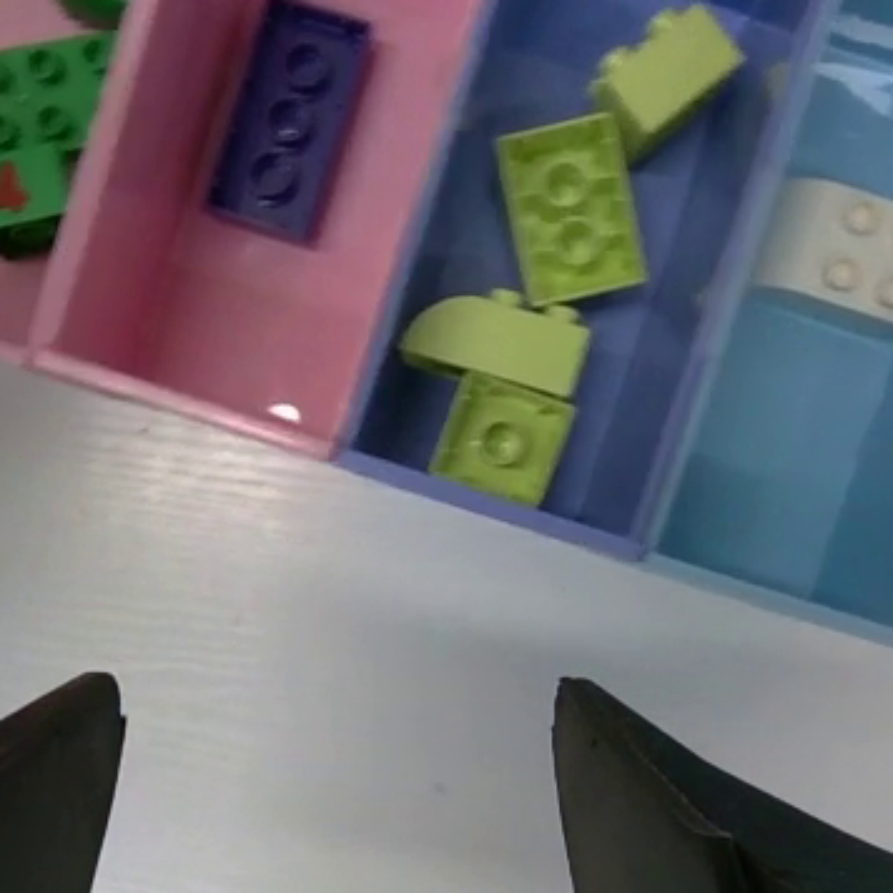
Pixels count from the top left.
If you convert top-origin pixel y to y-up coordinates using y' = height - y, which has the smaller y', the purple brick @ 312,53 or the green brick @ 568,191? The green brick
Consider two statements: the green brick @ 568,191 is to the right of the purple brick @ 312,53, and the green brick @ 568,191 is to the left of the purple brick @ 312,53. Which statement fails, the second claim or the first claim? The second claim
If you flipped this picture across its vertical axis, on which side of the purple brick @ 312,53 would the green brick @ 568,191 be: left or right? Left
